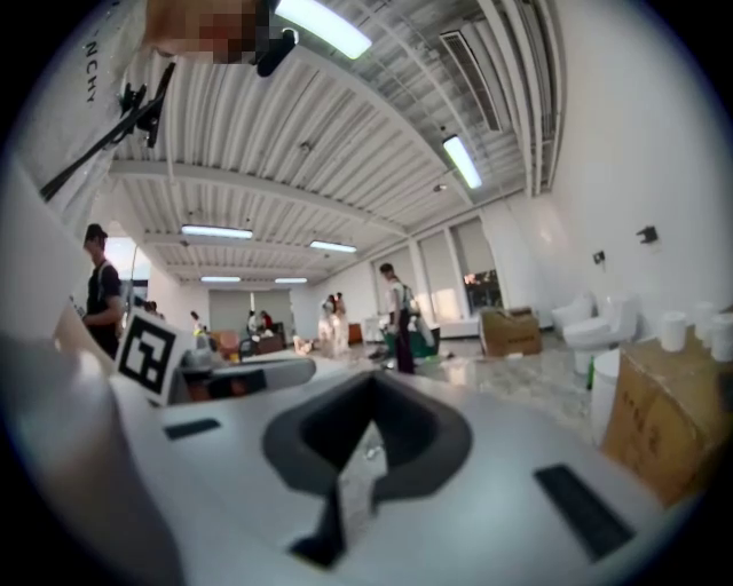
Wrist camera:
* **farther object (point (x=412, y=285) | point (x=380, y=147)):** point (x=412, y=285)
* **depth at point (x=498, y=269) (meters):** 2.98
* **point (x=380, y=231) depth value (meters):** 4.27
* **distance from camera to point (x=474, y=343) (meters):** 2.97
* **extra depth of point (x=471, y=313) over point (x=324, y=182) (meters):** 1.21
